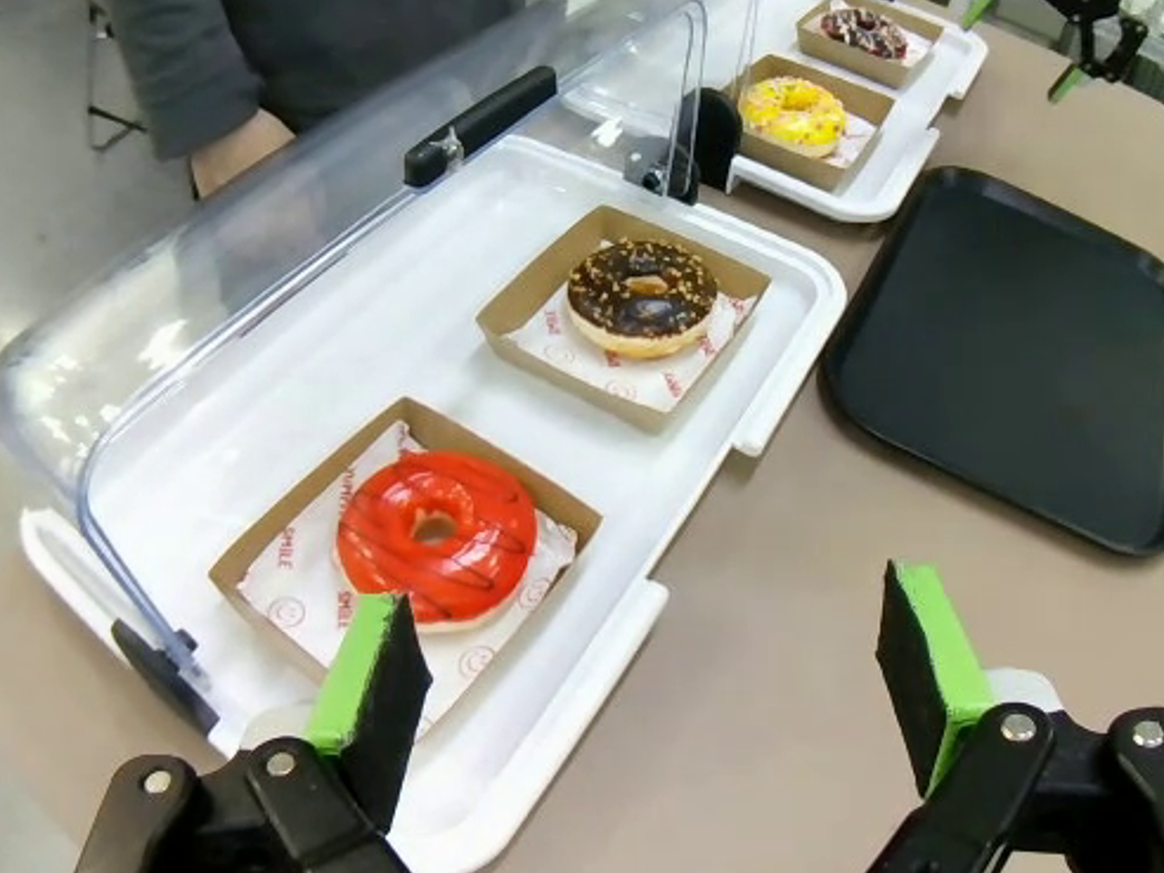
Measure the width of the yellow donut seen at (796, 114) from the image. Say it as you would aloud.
Nine centimetres
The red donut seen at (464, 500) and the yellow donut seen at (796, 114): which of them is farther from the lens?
The yellow donut
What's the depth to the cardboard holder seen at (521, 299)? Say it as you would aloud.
Fifty-two centimetres
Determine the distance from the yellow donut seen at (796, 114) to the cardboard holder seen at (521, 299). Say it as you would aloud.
Thirty-two centimetres
